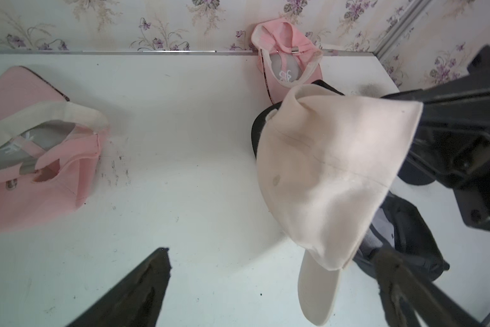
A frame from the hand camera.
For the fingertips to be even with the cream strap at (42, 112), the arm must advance 24.4 cm.
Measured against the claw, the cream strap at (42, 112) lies left.
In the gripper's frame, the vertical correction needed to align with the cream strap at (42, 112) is 2.9 cm down.
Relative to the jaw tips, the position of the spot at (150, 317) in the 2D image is lower.
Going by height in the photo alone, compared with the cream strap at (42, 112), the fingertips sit lower.
